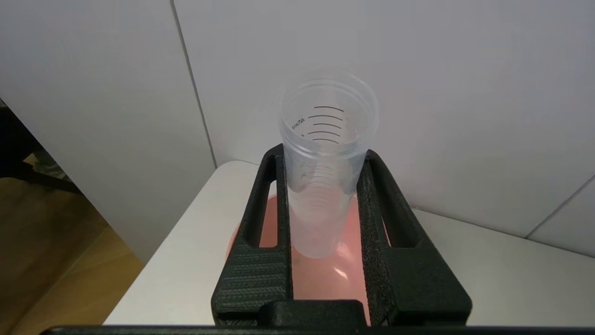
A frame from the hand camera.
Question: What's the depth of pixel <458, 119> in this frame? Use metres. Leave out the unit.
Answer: 0.267

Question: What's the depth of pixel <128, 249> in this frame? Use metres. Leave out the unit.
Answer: 1.165

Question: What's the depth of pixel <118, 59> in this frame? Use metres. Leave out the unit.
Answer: 0.347

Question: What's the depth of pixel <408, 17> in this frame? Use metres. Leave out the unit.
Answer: 0.221

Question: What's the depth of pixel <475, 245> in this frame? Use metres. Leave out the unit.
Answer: 0.330

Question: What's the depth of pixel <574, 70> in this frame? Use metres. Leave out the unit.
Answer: 0.210

